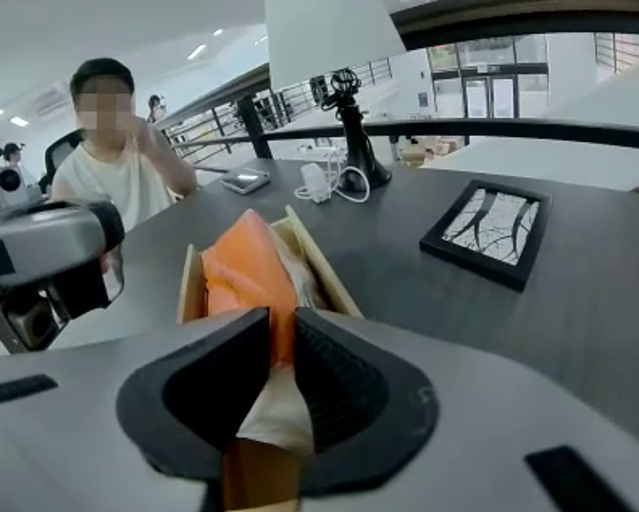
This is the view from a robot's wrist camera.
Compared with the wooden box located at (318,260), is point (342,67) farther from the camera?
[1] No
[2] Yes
2
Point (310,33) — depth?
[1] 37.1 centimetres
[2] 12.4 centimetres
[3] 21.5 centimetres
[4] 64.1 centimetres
3
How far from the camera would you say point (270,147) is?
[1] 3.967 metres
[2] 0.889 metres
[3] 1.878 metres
2
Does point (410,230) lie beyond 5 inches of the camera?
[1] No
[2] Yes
2
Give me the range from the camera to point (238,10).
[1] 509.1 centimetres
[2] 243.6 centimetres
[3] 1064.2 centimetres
2
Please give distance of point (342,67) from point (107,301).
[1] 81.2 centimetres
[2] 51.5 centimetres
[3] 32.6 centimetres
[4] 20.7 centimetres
3
